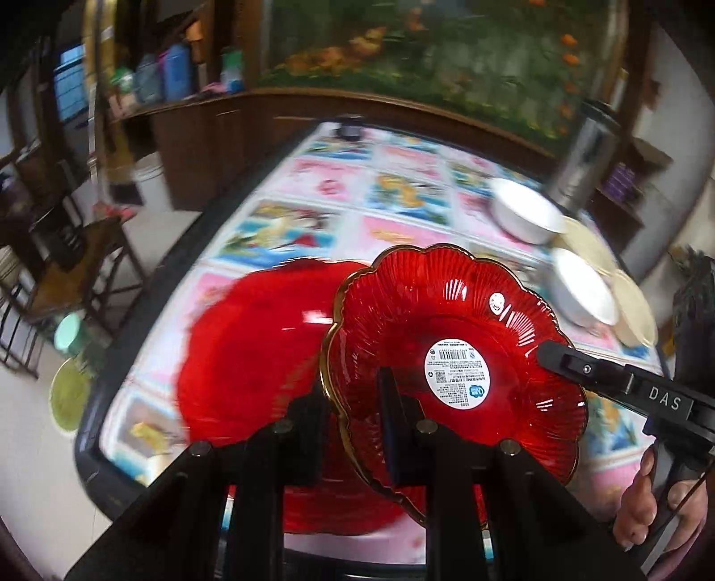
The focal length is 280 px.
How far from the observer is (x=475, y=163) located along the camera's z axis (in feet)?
1.772

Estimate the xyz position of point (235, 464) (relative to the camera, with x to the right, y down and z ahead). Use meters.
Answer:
(-0.036, 0.049, 0.068)

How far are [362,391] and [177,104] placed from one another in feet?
5.201

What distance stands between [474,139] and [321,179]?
1083 mm

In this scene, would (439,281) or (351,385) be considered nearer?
(351,385)

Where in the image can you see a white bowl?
[527,215]

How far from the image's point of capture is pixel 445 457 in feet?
0.211

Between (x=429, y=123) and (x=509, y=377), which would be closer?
(x=509, y=377)

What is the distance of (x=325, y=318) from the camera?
226 mm

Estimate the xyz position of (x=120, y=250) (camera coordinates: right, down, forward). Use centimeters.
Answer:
(-88.4, -20.1, 74.7)

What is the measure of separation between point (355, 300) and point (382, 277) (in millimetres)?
22

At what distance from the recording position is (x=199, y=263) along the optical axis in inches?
10.33

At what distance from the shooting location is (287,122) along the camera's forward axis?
1.128m

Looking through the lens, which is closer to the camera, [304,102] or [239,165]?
[304,102]

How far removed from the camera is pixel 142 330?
0.669 ft

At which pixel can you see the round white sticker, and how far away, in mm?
(456, 376), 141 mm

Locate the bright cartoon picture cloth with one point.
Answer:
(340, 188)

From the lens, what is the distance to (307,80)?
974 mm

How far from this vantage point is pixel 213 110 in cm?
97.1

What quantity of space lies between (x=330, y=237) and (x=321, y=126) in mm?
434
